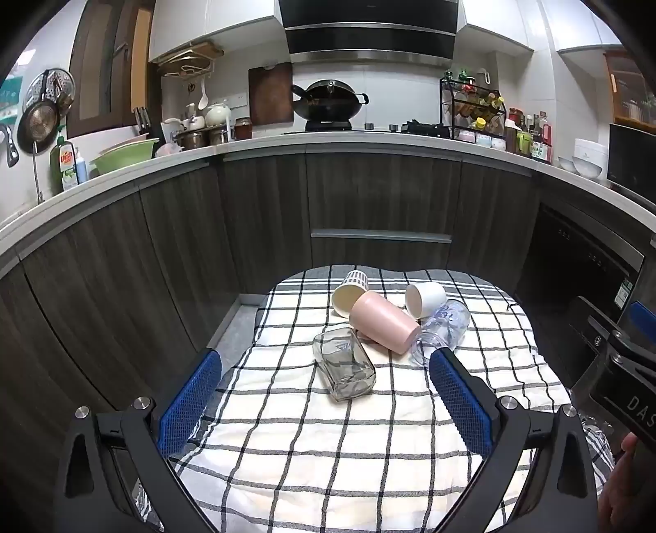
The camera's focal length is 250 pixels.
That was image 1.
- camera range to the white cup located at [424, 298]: 435mm
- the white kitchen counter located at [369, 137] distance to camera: 774mm
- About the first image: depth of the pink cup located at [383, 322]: 394mm
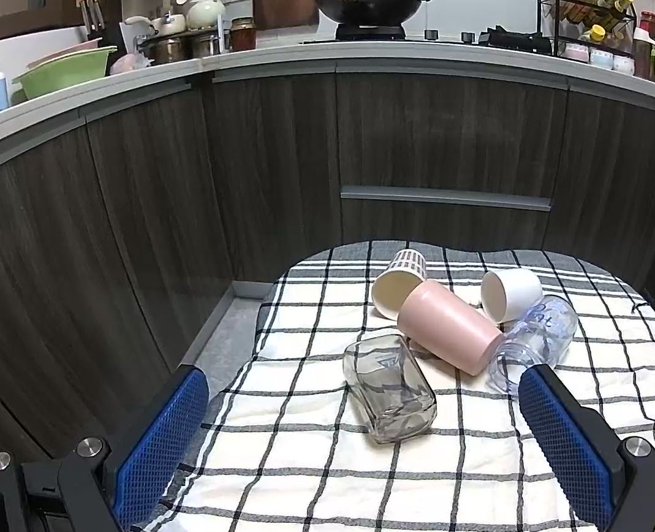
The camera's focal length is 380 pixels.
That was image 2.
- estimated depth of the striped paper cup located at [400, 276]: 456mm
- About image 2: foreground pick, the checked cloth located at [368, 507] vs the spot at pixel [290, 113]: the checked cloth located at [368, 507]
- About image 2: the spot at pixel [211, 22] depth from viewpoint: 1167mm
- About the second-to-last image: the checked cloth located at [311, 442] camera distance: 273mm
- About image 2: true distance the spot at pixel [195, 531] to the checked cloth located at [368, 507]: 154mm
